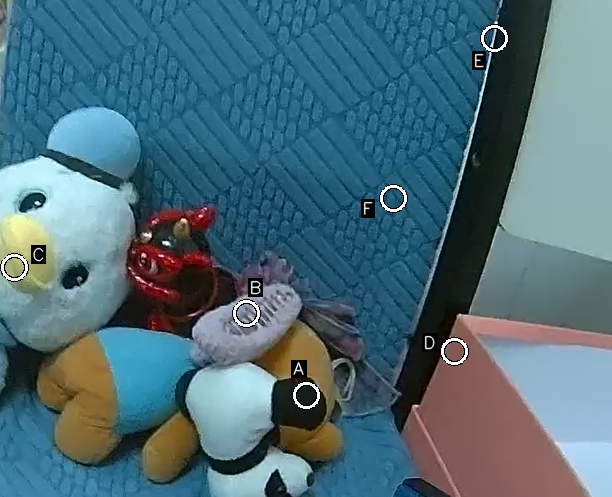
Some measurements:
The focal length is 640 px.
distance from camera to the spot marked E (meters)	0.50
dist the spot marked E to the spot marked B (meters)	0.30
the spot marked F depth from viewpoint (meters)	0.54
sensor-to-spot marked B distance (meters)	0.45
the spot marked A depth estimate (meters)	0.40
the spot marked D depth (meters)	0.51
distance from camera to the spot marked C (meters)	0.39
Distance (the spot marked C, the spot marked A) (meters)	0.21
